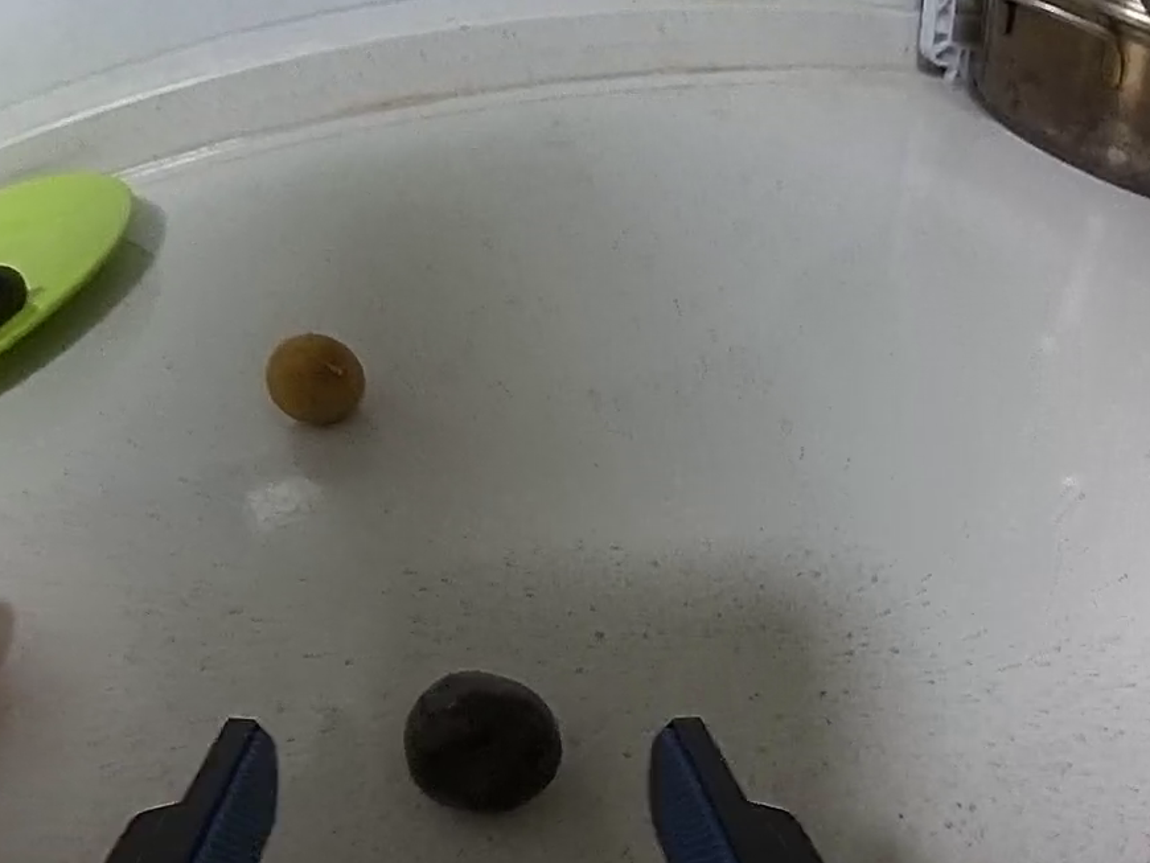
Suppose the wrist-camera picture is spun 180 degrees. Of the dark round fruit near [484, 736] or the tan round fruit near [315, 378], which ends up closer to the image's top?
The dark round fruit.
If the dark round fruit near [484, 736] and the tan round fruit near [315, 378] were towed in a line straight toward the camera, would the tan round fruit near [315, 378] be in front?
No.
If you index the photo as a matrix with rows counted from the top, does the dark round fruit near [484, 736] sit in an earlier row than the tan round fruit near [315, 378]?
No.
If the tan round fruit near [315, 378] were moved to exactly where the dark round fruit near [484, 736] is, would it look smaller in the photo?
No.
Would turning the camera right reduce the error in centring the tan round fruit near [315, 378]?
No.
